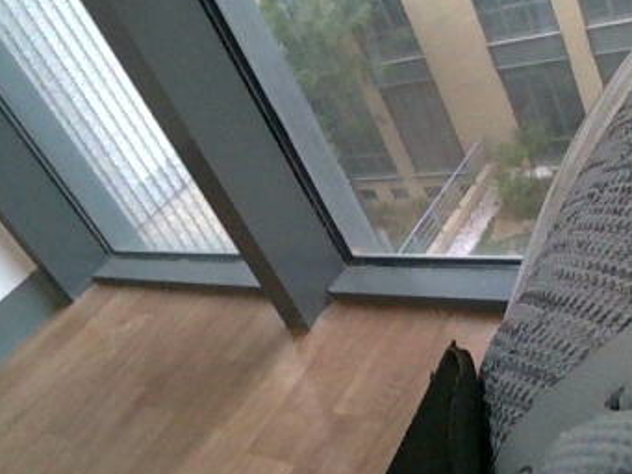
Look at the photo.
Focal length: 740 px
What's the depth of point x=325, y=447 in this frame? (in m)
The depth is 1.046m.
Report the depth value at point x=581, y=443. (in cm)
6.6cm from the camera.
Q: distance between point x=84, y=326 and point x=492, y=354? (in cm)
About 172.0cm apart.
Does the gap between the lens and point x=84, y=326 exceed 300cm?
no
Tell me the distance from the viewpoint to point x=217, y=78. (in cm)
That's 113.2cm.
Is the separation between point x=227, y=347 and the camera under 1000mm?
no
